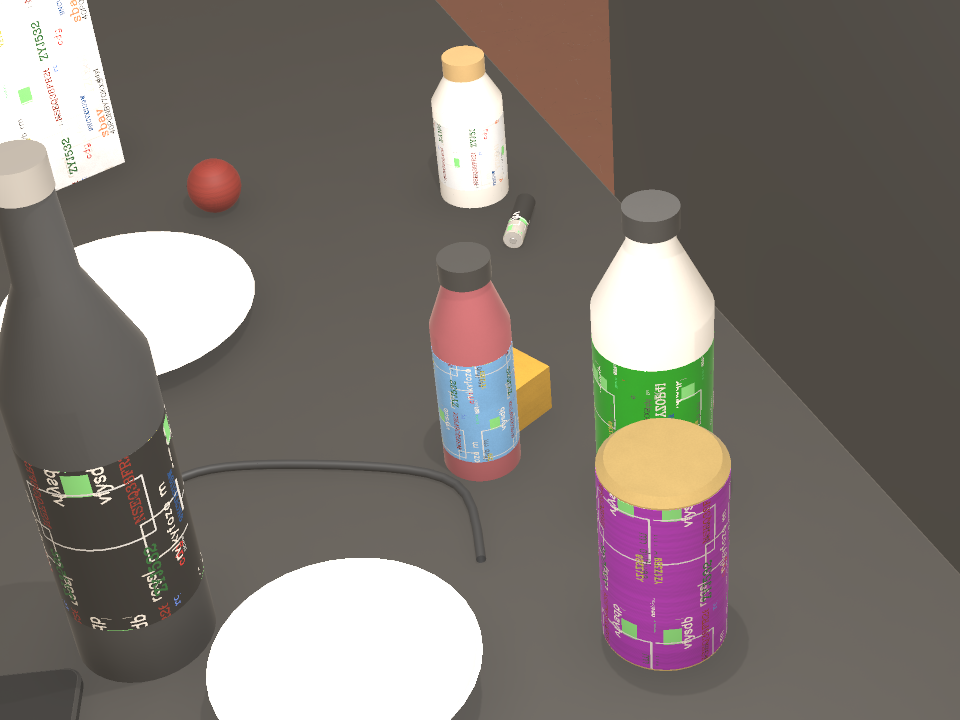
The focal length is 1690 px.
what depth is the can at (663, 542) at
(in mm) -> 812 millimeters
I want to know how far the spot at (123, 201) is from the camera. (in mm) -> 1276 millimeters
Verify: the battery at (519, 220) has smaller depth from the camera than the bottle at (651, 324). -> no
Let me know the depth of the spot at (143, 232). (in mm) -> 1205 millimeters
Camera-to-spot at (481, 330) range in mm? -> 935 millimeters
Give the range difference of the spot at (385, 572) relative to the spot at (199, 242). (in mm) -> -284 millimeters
